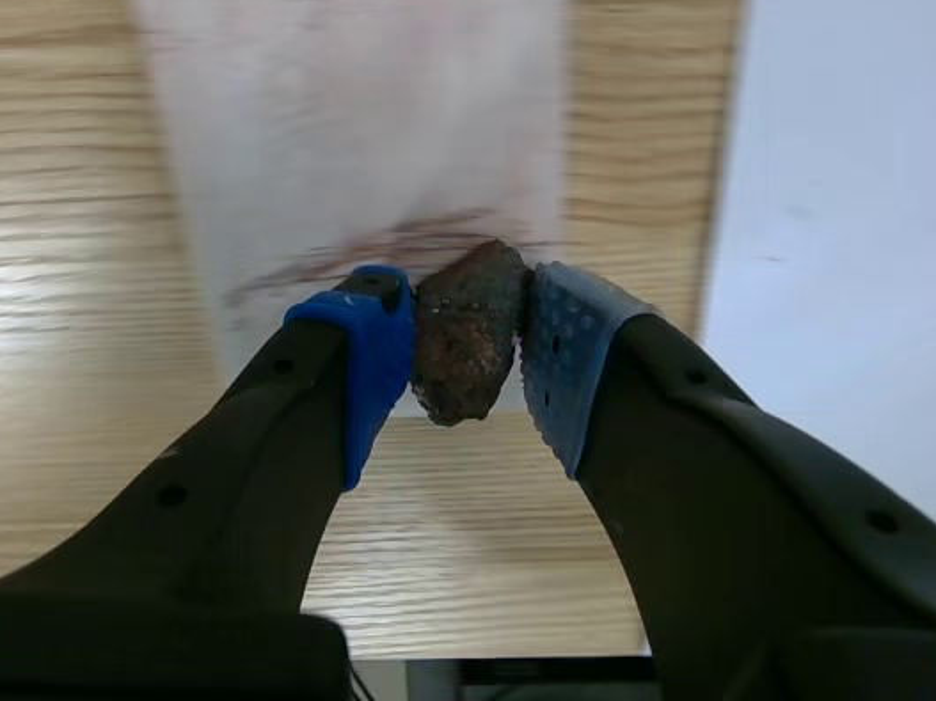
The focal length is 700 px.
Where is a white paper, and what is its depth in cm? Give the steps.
Pixel: (352, 9)
Opposite edges: (162, 111), (565, 111)
Apparent size = 565 - 162 = 403 px
Physical size ~ 6.1 cm
Depth = focal length * physical size / apparent size = 700 * 6.1 / 403 = 10.6 cm
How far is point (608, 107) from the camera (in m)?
0.115
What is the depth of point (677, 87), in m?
0.113
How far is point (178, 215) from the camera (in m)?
0.124
